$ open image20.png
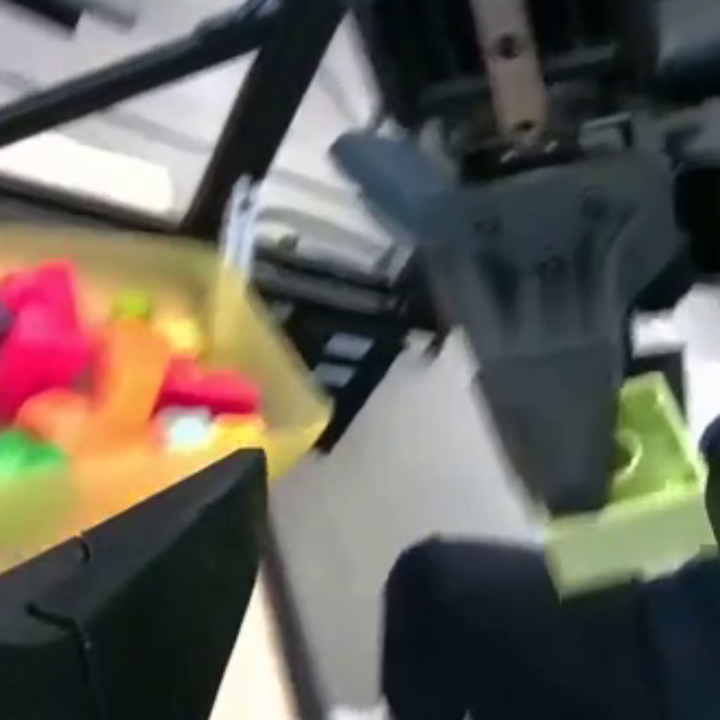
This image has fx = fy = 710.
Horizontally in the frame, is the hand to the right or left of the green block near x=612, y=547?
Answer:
left
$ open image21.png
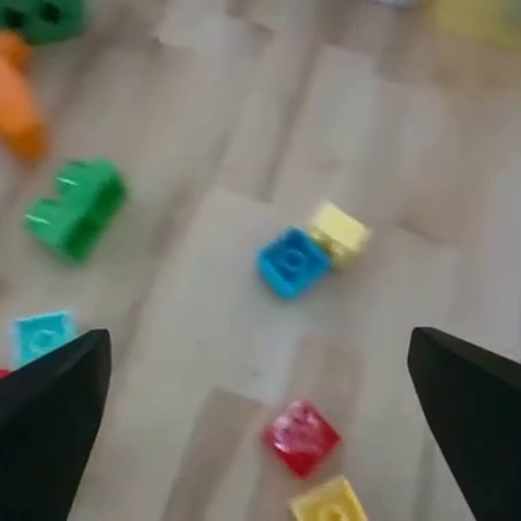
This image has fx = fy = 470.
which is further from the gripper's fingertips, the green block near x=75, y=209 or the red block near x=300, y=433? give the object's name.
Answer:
the green block
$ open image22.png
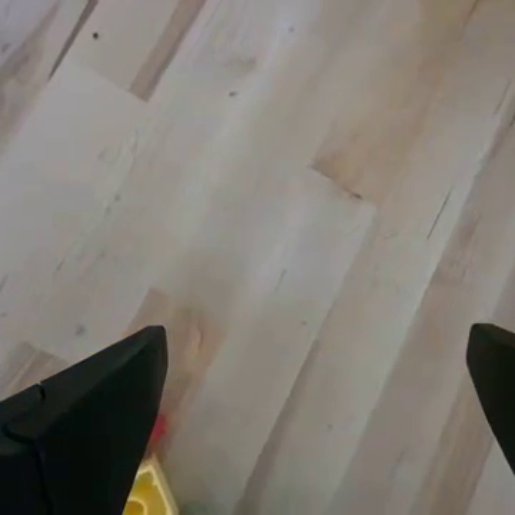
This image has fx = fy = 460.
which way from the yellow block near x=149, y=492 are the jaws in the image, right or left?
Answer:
right
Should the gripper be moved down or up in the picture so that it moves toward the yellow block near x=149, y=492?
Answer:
down
